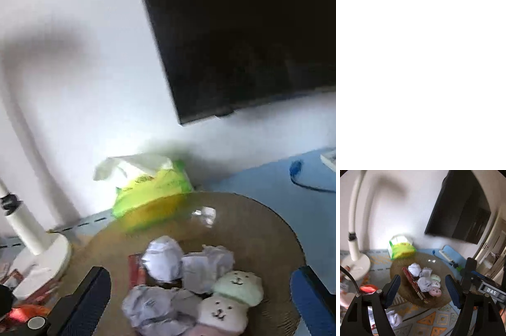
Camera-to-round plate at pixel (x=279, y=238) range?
224 millimetres

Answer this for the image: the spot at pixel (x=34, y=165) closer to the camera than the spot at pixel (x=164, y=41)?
no

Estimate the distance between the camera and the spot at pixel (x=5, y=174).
423 millimetres

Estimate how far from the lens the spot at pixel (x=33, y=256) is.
406 millimetres

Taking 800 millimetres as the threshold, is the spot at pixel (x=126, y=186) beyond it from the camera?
no

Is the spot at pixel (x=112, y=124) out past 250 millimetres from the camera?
yes

